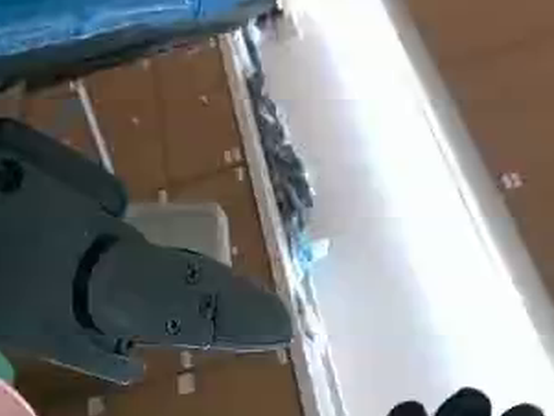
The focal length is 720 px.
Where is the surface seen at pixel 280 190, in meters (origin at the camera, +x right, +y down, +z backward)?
(0.014, -0.067, -2.640)

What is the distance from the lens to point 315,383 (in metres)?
1.962

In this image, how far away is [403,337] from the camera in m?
2.276

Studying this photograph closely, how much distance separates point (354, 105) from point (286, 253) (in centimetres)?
85.1

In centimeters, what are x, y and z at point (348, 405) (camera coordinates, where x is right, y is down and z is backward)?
(21.6, 59.1, -220.4)

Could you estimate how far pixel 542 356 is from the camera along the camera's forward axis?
211.9cm

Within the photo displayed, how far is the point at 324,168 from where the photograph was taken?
2738 mm

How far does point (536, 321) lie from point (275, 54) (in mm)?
1668

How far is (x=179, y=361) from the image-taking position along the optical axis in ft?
6.683

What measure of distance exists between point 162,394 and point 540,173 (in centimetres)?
130.7

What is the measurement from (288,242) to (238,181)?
283 mm

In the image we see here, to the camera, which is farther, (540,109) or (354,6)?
(354,6)

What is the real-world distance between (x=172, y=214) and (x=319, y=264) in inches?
45.90

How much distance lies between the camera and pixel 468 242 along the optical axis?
2395mm

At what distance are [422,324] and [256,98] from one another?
1142 mm

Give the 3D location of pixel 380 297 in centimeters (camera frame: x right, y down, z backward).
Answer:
(33.7, 28.8, -237.5)

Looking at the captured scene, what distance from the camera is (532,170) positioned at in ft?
7.394

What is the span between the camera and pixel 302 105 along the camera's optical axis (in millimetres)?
2950

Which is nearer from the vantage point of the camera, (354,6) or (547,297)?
(547,297)

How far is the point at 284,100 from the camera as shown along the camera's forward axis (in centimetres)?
299.1
